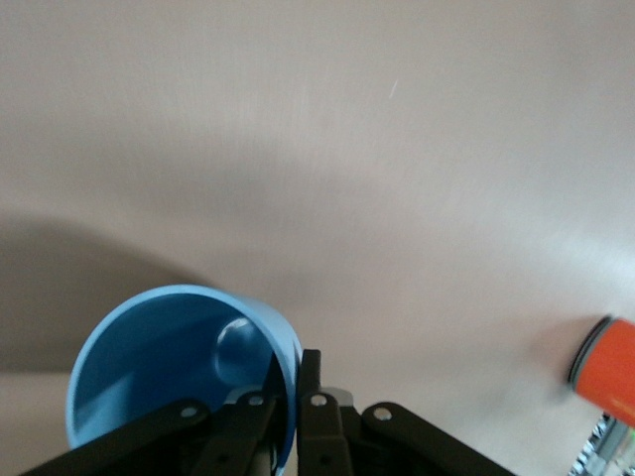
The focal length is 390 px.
Which object has the greater depth, the spot at pixel (235, 223) or the spot at pixel (81, 154)?
A) the spot at pixel (81, 154) B) the spot at pixel (235, 223)
B
i need the depth for the spot at pixel (450, 399)
A) 220 cm B) 478 cm C) 47 cm D) 101 cm
C
Is the spot at pixel (124, 252) further away from the camera than the spot at pixel (55, 165)?
A) Yes B) No
A
Work out how far the spot at pixel (497, 352) is from the spot at pixel (235, 223).
A) 19 cm B) 92 cm C) 42 cm
C
Depth ordering question: the spot at pixel (497, 352) in front of the spot at pixel (136, 336) relative to the camera?
A) No B) Yes
A
The spot at pixel (450, 399) from the spot at pixel (55, 165), distance?
A) 96 cm B) 46 cm
B
